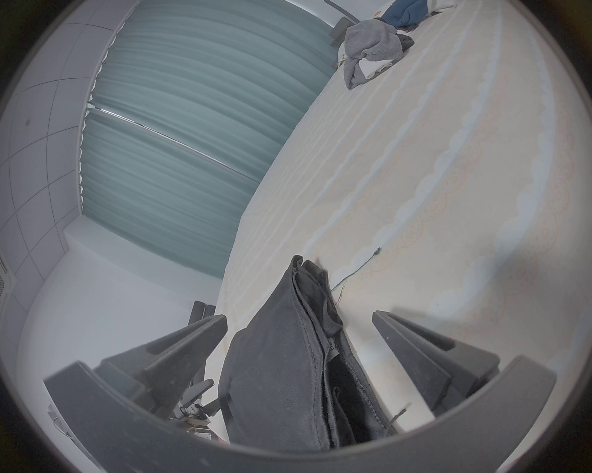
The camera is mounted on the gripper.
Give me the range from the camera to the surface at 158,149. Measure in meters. Depth: 1.148 meters.
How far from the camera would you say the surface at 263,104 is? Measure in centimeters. Depth: 112.1 centimeters.
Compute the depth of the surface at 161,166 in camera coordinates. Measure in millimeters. Roughly 1248 millimeters.
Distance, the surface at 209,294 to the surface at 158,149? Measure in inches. It comes to 74.6 inches.
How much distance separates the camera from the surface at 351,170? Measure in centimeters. Around 21.2 centimeters.
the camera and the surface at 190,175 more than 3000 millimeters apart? nope
